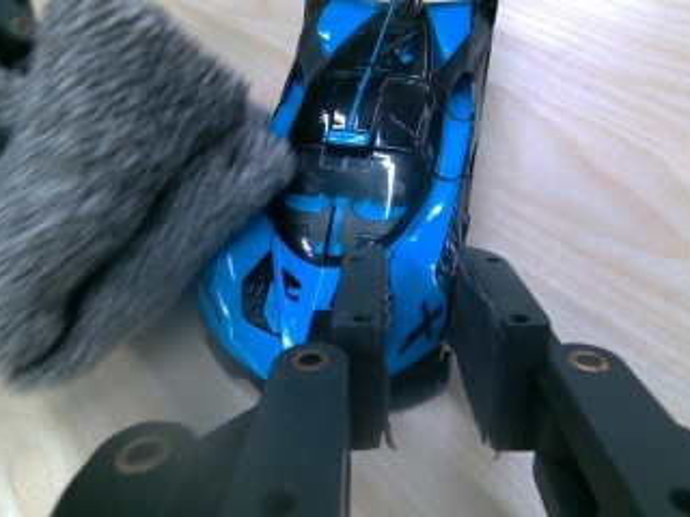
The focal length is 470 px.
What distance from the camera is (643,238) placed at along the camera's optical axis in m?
0.129

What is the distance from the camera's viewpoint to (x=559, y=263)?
0.425ft

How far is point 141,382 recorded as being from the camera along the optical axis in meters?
0.135

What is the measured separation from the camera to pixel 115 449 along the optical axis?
58mm

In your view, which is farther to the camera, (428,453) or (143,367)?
(143,367)

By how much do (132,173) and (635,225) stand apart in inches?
5.31

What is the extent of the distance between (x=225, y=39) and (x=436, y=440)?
0.642 ft

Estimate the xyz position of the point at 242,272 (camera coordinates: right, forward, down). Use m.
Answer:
(-0.025, 0.120, 0.004)

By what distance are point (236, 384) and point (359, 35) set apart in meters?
0.112

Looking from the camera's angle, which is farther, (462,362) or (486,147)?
(486,147)

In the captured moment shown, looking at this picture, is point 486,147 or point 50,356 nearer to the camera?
point 50,356

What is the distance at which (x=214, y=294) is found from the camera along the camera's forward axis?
0.394 feet

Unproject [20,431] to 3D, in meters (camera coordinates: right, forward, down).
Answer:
(-0.088, 0.134, 0.047)

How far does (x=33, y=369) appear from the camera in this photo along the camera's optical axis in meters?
0.112

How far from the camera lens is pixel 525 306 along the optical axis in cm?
7.3

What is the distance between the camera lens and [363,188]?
0.397 feet

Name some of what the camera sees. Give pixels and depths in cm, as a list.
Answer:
- blue toy car (387, 141): 12.3 cm

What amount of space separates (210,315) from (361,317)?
58 mm
